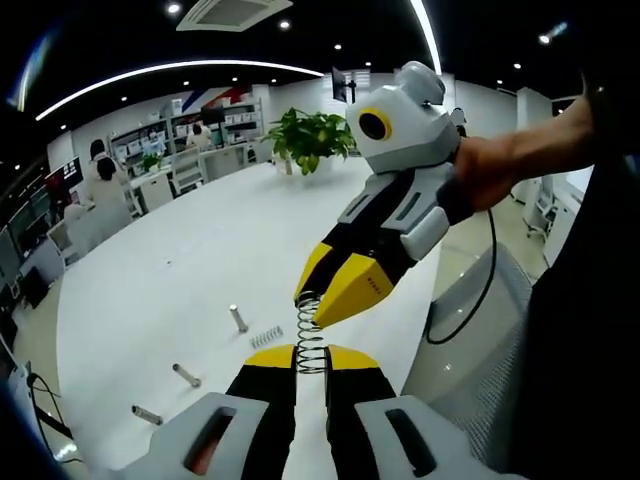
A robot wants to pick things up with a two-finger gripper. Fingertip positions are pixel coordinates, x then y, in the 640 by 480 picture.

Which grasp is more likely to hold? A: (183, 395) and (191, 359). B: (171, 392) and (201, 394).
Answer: A

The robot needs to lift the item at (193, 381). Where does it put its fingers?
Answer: [[186, 388], [188, 366]]

